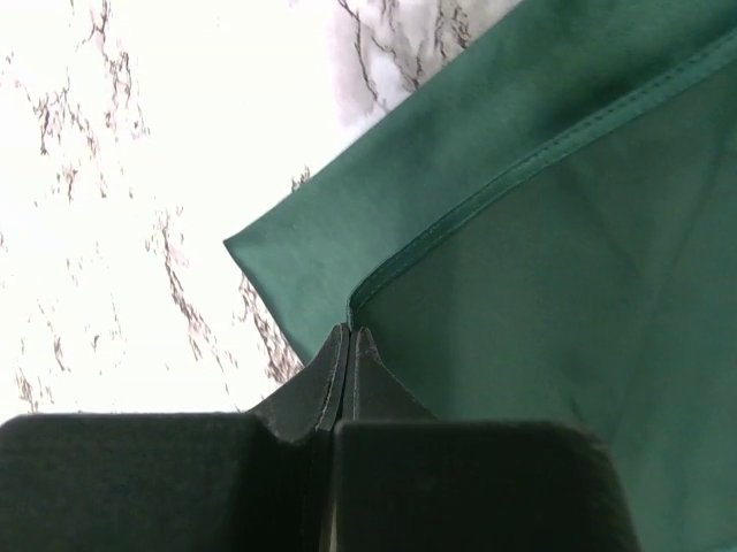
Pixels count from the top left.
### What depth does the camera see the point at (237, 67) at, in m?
About 0.22 metres from the camera.

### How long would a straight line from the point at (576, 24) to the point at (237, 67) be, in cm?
Straight line: 15 centimetres.

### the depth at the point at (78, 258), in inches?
I'd estimate 11 inches.

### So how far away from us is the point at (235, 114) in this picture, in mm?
Estimated at 227 millimetres.

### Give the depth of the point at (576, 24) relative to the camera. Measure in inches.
Looks like 6 inches.

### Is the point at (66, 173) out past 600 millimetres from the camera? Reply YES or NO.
NO.

